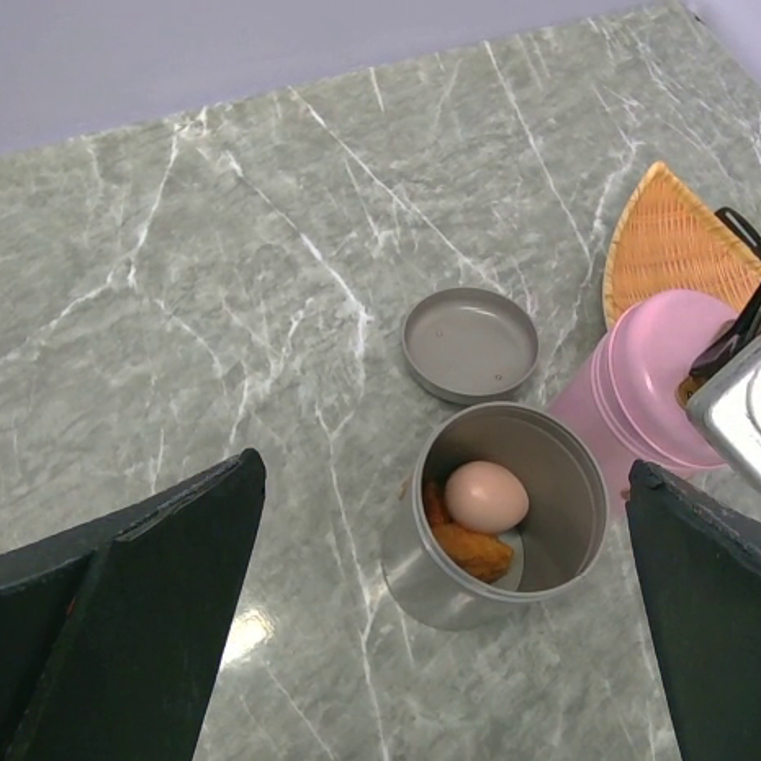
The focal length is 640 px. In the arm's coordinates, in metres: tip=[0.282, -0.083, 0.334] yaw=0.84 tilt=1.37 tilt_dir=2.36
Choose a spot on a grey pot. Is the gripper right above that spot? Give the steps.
Grey pot: at (557, 540)
Where the gripper would land: (356, 640)
Offset right in the picture: about 0.116 m
Offset up in the picture: about 0.054 m
Picture right, in the arm's axes = (cos(yaw), sin(yaw)) = (cos(0.84), sin(0.84)) = (0.667, 0.745)
Picture up, in the arm's axes = (-sin(yaw), cos(yaw)) = (-0.745, 0.667)
Move = offset right * picture right + offset up * picture up = 0.116 * (0.667, 0.745) + 0.054 * (-0.745, 0.667) = (0.037, 0.122) m
New position = tip + move = (0.282, -0.083) + (0.037, 0.122) = (0.319, 0.039) m
Length of the move = sqrt(0.037^2 + 0.122^2) = 0.127 m
Lined up (within 0.02 m)? 0.127 >= 0.02, so no
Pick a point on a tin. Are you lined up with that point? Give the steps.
Tin: at (414, 598)
Where the gripper would land: (356, 640)
Offset right in the picture: about 0.033 m
Offset up in the picture: about 0.023 m
Picture right, in the arm's axes = (cos(yaw), sin(yaw)) = (cos(0.84), sin(0.84)) = (0.667, 0.745)
Picture up, in the arm's axes = (-sin(yaw), cos(yaw)) = (-0.745, 0.667)
Move = offset right * picture right + offset up * picture up = 0.033 * (0.667, 0.745) + 0.023 * (-0.745, 0.667) = (0.005, 0.040) m
New position = tip + move = (0.282, -0.083) + (0.005, 0.040) = (0.287, -0.043) m
Length of the move = sqrt(0.005^2 + 0.040^2) = 0.040 m
Lined up (within 0.02 m)? 0.040 >= 0.02, so no
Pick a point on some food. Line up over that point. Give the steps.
Food: at (485, 495)
Where the gripper would land: (356, 640)
Offset right in the picture: about 0.070 m
Offset up in the picture: about 0.083 m
Picture right, in the arm's axes = (cos(yaw), sin(yaw)) = (cos(0.84), sin(0.84)) = (0.667, 0.745)
Picture up, in the arm's axes = (-sin(yaw), cos(yaw)) = (-0.745, 0.667)
Move = offset right * picture right + offset up * picture up = 0.070 * (0.667, 0.745) + 0.083 * (-0.745, 0.667) = (-0.015, 0.108) m
New position = tip + move = (0.282, -0.083) + (-0.015, 0.108) = (0.267, 0.025) m
Length of the move = sqrt((-0.015)^2 + 0.108^2) = 0.109 m
Already lined up (within 0.02 m)? 0.109 >= 0.02, so no
